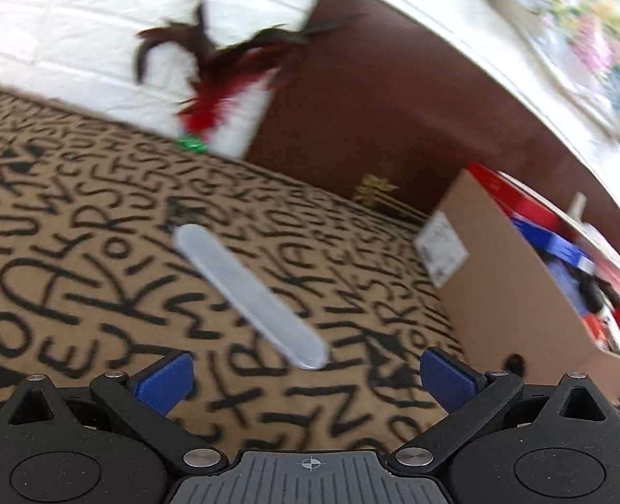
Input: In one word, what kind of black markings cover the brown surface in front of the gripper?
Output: Letters
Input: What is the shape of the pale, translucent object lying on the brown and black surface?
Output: It is long and narrow with rounded ends.
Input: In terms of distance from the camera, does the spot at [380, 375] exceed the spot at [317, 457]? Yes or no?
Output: Yes.
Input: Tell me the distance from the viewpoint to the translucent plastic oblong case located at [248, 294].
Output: Approximately 249 mm.
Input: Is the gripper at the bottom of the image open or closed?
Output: The gripper is open.
